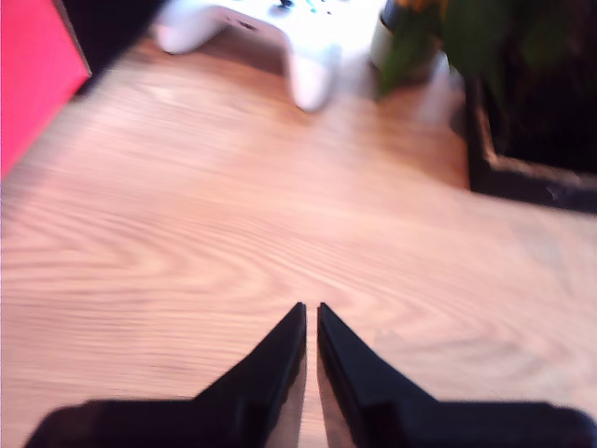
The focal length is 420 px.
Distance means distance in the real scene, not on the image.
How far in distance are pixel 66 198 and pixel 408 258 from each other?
23.4 centimetres

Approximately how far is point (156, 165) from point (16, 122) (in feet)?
0.293

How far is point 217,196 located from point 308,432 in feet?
0.532

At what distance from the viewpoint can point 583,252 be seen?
0.302 meters

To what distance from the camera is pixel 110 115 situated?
12.98 inches

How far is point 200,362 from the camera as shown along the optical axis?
0.239 metres

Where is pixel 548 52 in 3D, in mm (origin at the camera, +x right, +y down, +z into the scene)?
(145, -102, 253)

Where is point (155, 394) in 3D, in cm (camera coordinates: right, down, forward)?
(-8.0, 9.1, 22.9)

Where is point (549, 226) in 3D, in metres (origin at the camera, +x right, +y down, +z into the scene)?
(0.179, 0.002, 0.312)

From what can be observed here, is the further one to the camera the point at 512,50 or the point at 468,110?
the point at 468,110

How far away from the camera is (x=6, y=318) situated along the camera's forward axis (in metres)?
0.243

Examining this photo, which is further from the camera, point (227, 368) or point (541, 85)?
point (541, 85)

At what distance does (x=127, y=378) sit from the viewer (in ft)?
0.760

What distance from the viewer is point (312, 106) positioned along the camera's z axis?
0.342 meters

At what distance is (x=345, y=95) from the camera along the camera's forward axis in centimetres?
36.6

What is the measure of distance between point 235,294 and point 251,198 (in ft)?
0.240

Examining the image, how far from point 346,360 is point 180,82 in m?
0.321

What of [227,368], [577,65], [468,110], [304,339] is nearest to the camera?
[304,339]

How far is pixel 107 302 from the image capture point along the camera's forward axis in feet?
0.829

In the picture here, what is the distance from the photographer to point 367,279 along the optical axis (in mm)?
275

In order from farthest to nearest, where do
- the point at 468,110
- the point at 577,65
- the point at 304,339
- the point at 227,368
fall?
the point at 468,110 → the point at 577,65 → the point at 227,368 → the point at 304,339

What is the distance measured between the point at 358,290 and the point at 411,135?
0.486 feet

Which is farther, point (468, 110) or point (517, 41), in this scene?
point (468, 110)
